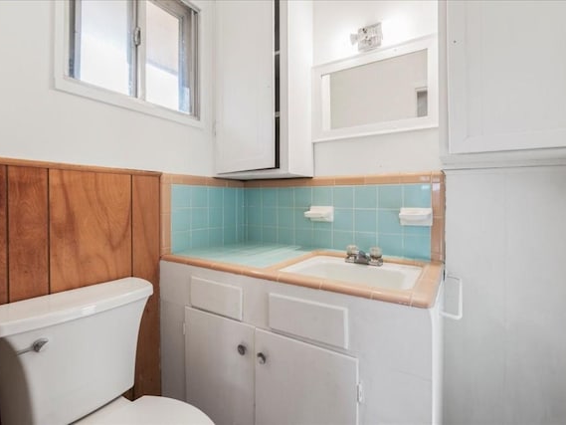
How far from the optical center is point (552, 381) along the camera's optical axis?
3.62ft

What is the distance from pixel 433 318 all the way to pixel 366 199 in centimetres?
80

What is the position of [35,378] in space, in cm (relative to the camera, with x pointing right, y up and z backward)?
(-76, -51, -90)

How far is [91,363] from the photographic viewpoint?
1026 millimetres

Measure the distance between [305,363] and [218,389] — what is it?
1.63ft

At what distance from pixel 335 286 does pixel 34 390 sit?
38.7 inches

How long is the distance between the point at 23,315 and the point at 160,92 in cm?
118

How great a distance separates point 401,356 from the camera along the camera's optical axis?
82 cm

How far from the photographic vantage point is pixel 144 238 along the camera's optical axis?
1429 mm

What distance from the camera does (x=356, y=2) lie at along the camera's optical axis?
153 cm

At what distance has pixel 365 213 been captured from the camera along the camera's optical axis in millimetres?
1509

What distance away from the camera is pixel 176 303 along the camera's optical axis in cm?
141

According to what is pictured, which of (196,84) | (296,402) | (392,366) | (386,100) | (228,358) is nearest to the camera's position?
(392,366)

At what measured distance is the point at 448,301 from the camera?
1287mm

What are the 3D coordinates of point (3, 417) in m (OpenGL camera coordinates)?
(-0.92, -0.68, -0.96)

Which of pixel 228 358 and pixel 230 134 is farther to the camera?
pixel 230 134

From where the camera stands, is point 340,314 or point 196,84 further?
point 196,84

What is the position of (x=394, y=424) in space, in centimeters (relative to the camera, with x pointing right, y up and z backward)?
(33, -62, -83)

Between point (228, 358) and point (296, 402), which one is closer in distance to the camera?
point (296, 402)

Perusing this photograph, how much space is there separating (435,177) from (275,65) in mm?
974

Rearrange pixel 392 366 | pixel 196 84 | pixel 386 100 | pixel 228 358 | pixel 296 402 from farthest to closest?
pixel 196 84 → pixel 386 100 → pixel 228 358 → pixel 296 402 → pixel 392 366

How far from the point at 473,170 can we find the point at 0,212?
1.81 m

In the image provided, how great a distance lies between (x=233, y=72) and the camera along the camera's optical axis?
1638mm
